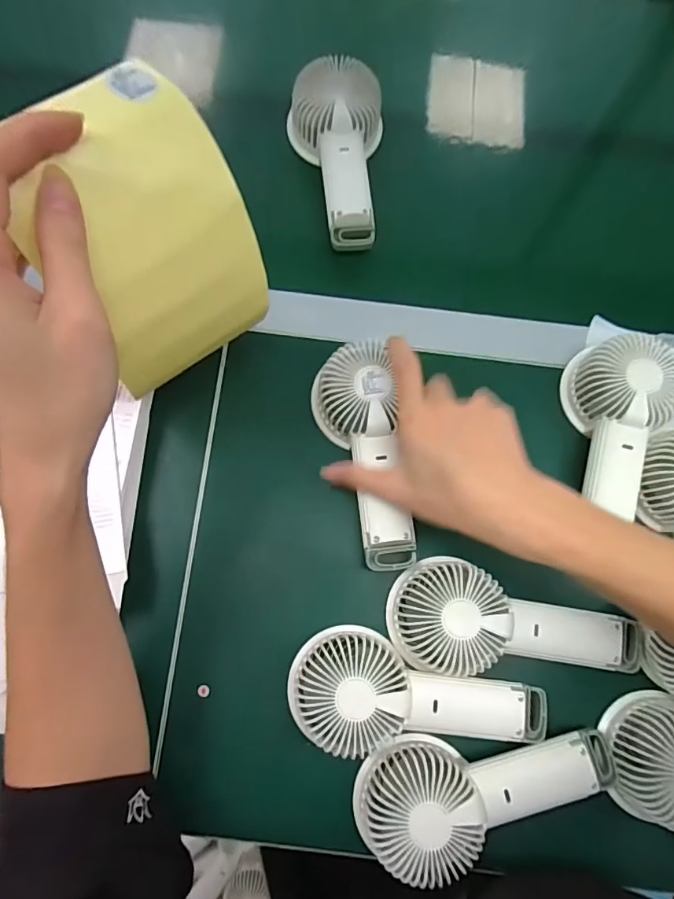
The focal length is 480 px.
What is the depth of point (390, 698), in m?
0.325
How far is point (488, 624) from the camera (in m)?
0.338
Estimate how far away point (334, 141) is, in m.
0.399
